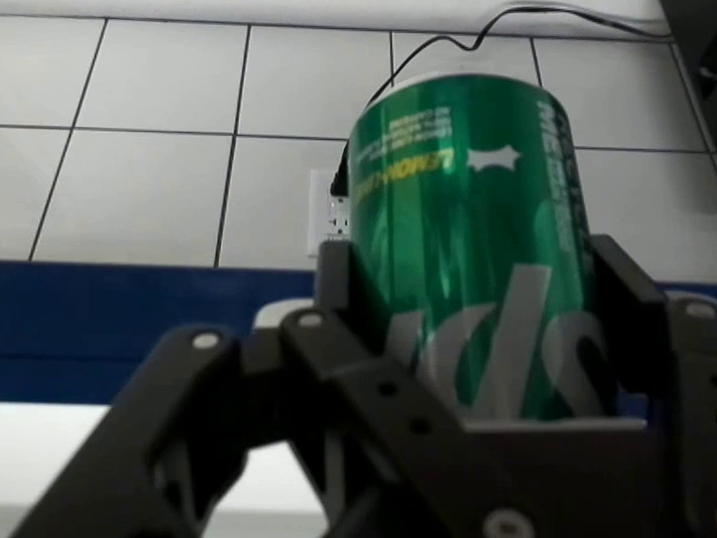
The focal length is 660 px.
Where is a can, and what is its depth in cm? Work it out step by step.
Pixel: (469, 183)
Edge pixels: (356, 267), (588, 236)
Apparent span = sqrt((588 - 356)**2 + (267 - 236)**2) = 234 px
Real span ~ 5.1 cm
Distance = focal length * real span / apparent span = 660 * 5.1 / 234 = 14.4 cm
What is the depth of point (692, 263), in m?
0.761
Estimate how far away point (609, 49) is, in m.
0.954
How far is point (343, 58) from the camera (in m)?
0.921
